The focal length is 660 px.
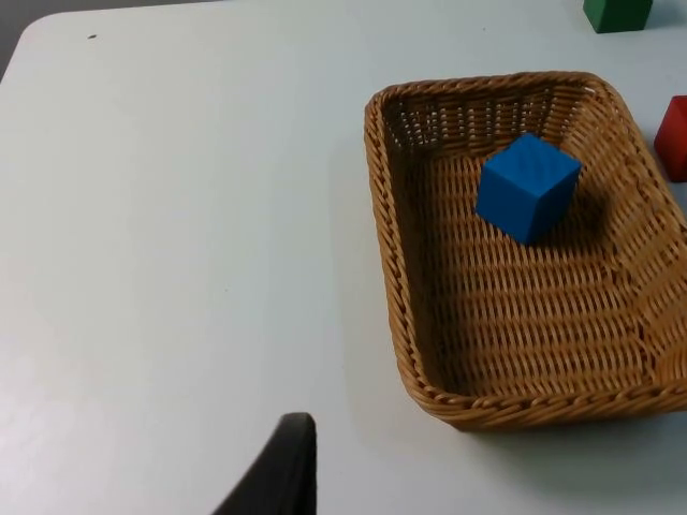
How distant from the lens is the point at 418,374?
1.218 ft

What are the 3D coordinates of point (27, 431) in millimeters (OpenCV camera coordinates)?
(-208, 106, 433)

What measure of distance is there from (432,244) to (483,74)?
23.1 cm

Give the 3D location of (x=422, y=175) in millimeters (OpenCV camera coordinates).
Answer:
(63, -79, 556)

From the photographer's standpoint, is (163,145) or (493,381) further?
(163,145)

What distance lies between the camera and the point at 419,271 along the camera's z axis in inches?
19.02

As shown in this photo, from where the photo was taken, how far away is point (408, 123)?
1.802ft

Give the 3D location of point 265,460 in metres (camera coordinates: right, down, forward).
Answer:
(-0.012, 0.028, 0.096)

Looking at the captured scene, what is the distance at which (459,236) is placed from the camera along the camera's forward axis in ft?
1.673

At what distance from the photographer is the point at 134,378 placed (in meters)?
0.453

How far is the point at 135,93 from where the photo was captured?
0.656 meters

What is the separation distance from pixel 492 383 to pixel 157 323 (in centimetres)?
24.1

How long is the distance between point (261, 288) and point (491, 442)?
0.654 feet

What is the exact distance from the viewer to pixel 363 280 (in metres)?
0.496

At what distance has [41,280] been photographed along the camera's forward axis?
51.1 cm

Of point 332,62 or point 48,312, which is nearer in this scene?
point 48,312

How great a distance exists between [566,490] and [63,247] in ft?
1.347

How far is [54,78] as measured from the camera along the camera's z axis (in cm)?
67.7

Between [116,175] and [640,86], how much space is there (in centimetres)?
48.7

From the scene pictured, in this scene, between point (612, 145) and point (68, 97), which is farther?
point (68, 97)

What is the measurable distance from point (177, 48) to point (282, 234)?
297 millimetres
